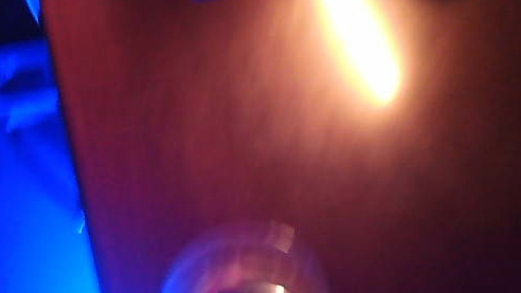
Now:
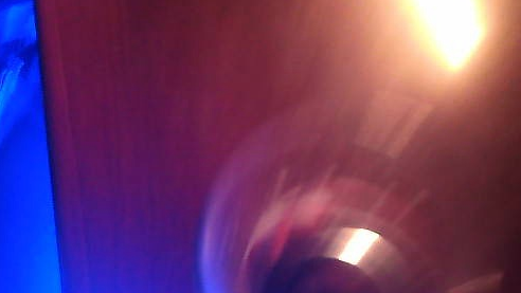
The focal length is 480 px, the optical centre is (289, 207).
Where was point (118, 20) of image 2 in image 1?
[121, 69]
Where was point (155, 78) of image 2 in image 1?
[153, 112]
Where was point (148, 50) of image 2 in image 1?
[147, 91]
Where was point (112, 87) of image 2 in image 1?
[121, 119]
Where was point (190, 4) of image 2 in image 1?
[176, 57]
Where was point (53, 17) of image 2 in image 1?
[70, 66]
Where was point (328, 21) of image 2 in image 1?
[279, 70]
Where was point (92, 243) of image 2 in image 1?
[114, 232]
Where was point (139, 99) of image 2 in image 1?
[142, 128]
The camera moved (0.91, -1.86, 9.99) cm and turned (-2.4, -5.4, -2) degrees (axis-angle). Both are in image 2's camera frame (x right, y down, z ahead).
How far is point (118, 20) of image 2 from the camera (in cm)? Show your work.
In image 1: (121, 69)
Lens distortion: small
Corrected for the turn = (121, 69) rotated by (2.4, 5.4, 2) degrees = (174, 46)
Disparity in x = 174 - 118 = 56 px
Pixels from centre = 174 - 289 = -115 px
Depth = (focal length · move right - pixels from centre · move ahead) / disparity = (480 · 0.91 - (-115) · 9.99) / 56 = (436.8 - (-1148.85)) / 56 = 1585.65 / 56 = 28.3 cm
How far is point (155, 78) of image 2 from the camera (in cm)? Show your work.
In image 1: (153, 112)
Lens distortion: small
Corrected for the turn = (153, 112) rotated by (2.4, 5.4, 2) degrees = (203, 89)
Disparity in x = 203 - 155 = 48 px
Pixels from centre = 203 - 289 = -86 px
Depth = (focal length · move right - pixels from centre · move ahead) / disparity = (480 · 0.91 - (-86) · 9.99) / 48 = (436.8 - (-859.14)) / 48 = 1295.94 / 48 = 27.0 cm
